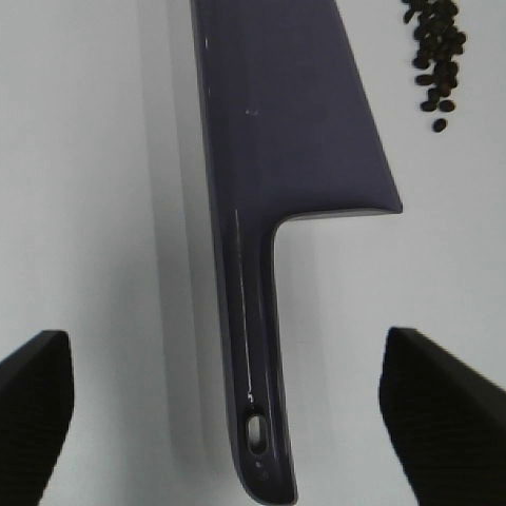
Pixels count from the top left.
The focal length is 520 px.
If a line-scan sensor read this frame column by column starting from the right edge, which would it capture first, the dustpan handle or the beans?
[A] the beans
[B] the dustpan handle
[A]
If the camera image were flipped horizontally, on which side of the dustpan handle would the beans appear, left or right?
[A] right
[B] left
[B]
